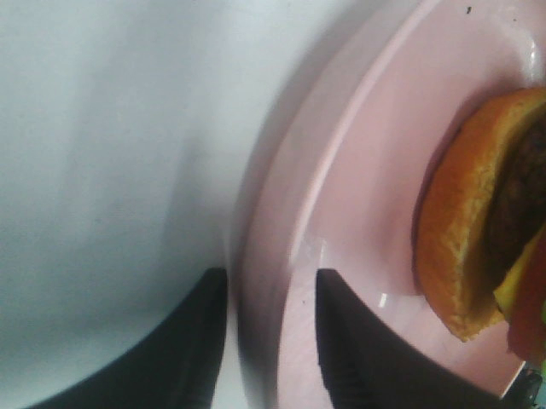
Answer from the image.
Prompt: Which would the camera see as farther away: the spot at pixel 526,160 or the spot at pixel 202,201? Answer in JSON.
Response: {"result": "spot at pixel 526,160"}

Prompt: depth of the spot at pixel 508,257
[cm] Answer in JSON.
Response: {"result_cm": 14.8}

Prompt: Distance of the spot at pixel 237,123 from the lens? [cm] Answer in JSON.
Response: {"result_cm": 11.4}

